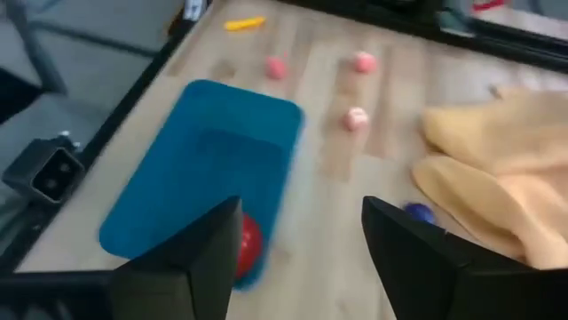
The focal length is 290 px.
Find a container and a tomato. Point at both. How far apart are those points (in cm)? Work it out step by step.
Container: at (209, 169), depth ~ 31.9 cm
Tomato: at (248, 244), depth ~ 23.2 cm
Difference in the image plane ~ 7.8 cm
Depth difference = 31.9 - 23.2 = 8.7 cm
Total distance = sqrt(difference in the image plane**2 + depth difference**2) = sqrt(7.8**2 + 8.7**2) = 11.7 cm
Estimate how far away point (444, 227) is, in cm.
31.6
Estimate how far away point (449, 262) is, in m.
0.06
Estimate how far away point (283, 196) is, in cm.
31.5
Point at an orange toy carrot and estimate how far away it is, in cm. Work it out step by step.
Position in the image: (243, 25)
Edge pixels: (224, 28), (266, 20)
Apparent size = sqrt((266 - 224)**2 + (28 - 20)**2) = 43 px
Physical size ~ 7.0 cm
Depth = focal length * physical size / apparent size = 290 * 7.0 / 43 = 47.2 cm
